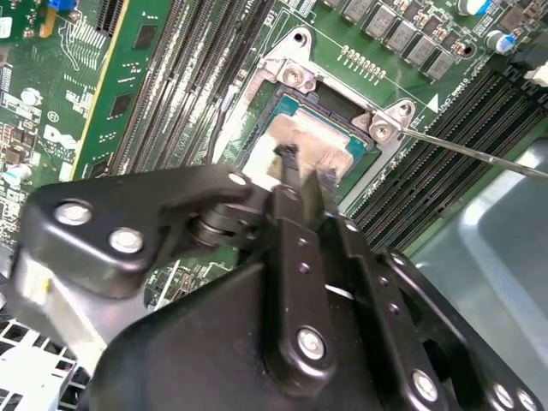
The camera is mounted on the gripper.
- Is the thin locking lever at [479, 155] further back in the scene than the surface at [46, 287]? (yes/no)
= yes
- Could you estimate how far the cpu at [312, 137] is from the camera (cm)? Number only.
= 15.2
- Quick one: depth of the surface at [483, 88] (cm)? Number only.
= 14.2
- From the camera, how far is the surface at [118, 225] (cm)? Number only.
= 6.9
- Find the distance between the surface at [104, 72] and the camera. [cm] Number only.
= 11.5
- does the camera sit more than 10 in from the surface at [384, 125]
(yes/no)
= no
